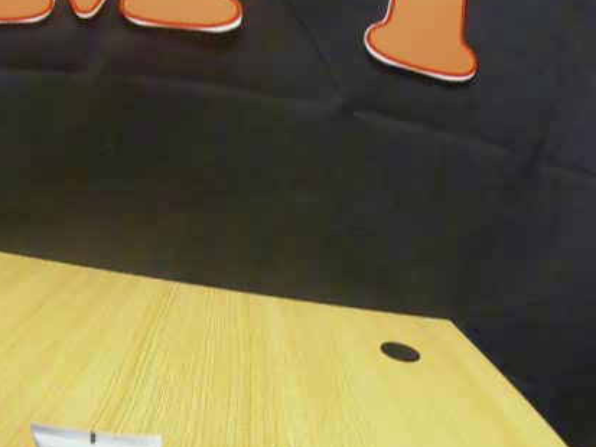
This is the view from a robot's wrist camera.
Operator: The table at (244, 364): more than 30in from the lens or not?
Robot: no
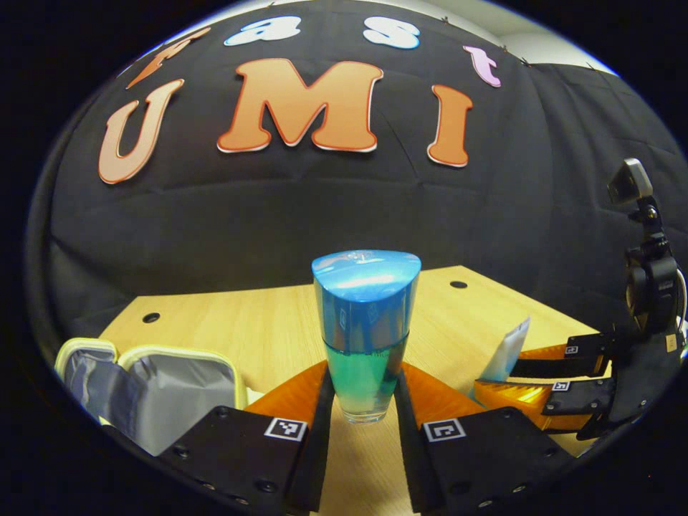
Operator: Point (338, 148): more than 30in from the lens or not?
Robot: no
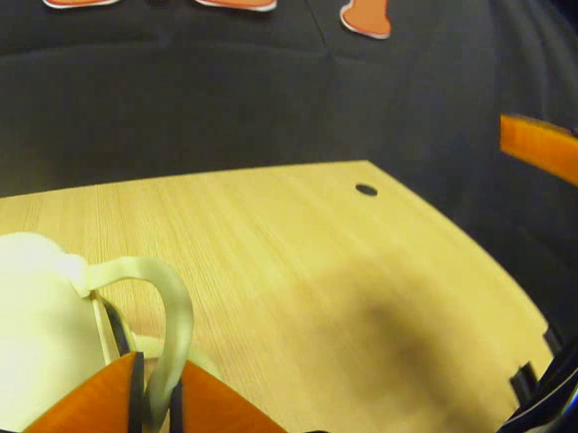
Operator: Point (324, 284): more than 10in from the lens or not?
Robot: yes
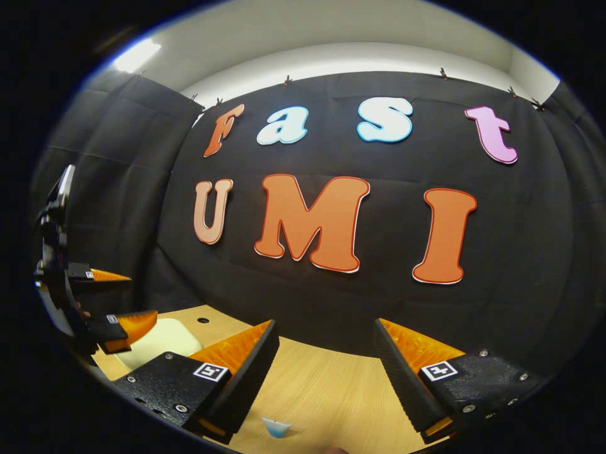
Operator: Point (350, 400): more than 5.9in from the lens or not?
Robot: yes
